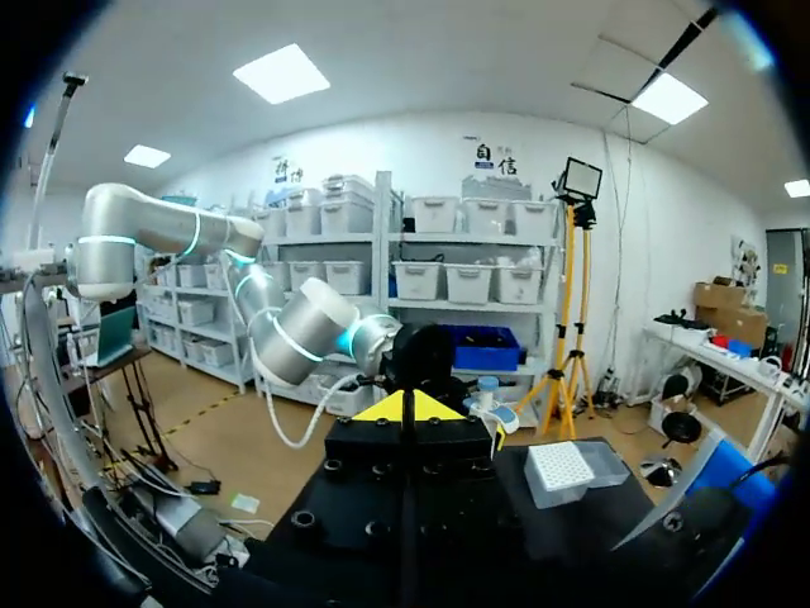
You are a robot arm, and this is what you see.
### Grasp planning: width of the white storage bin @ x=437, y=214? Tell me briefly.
252 millimeters

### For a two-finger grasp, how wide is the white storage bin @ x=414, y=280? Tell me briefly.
My estimate is 255 millimeters.

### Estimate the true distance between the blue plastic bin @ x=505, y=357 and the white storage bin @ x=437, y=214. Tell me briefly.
They're about 982 millimeters apart.

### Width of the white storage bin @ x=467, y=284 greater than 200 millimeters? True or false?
True.

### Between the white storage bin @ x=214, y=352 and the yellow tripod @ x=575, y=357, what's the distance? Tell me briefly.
Roughly 3259 millimeters in a straight line.

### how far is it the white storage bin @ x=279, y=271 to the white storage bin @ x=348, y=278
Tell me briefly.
About 613 millimeters, straight-line.

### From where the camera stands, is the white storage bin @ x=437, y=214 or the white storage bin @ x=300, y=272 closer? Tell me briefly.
The white storage bin @ x=437, y=214 is nearer.

